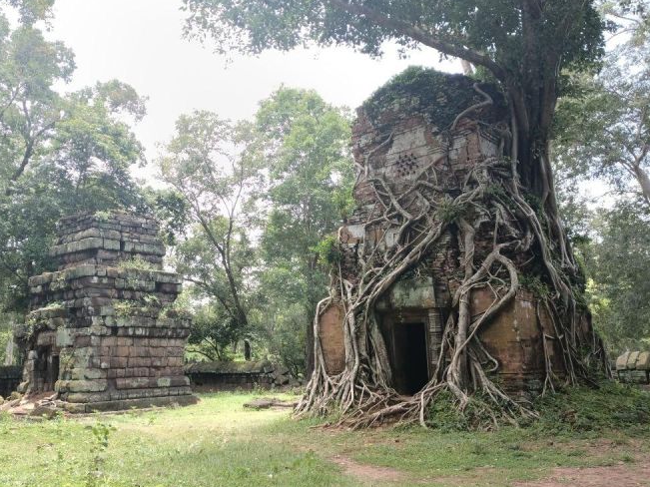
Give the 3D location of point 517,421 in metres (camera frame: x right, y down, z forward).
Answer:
(2.73, 2.54, 8.05)

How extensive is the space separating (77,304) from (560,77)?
1191 cm

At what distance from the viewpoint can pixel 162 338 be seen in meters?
13.3

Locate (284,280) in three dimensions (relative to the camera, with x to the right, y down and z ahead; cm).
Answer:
(-148, 133, 1961)

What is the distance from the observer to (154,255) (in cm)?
1418

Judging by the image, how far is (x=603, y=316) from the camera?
855 inches

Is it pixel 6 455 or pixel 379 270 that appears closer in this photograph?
pixel 6 455

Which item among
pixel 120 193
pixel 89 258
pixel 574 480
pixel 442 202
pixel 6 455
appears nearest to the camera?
pixel 574 480

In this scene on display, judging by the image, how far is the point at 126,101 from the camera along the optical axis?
21789 mm

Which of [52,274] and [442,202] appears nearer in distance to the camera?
[442,202]

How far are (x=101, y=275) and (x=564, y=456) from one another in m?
10.1

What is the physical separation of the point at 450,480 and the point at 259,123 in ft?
66.8

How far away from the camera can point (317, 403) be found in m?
10.00

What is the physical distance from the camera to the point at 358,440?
7910 mm

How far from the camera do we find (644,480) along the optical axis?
5.39 m

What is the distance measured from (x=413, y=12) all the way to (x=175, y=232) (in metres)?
15.1

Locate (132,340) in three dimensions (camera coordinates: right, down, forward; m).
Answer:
(-4.54, 2.29, 12.73)

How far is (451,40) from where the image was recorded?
36.9 feet

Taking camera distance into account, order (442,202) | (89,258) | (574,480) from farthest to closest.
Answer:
(89,258) → (442,202) → (574,480)

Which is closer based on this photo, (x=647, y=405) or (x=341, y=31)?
(x=647, y=405)

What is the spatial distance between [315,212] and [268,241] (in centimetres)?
226

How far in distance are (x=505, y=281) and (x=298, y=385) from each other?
34.7ft

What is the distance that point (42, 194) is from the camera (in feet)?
56.6
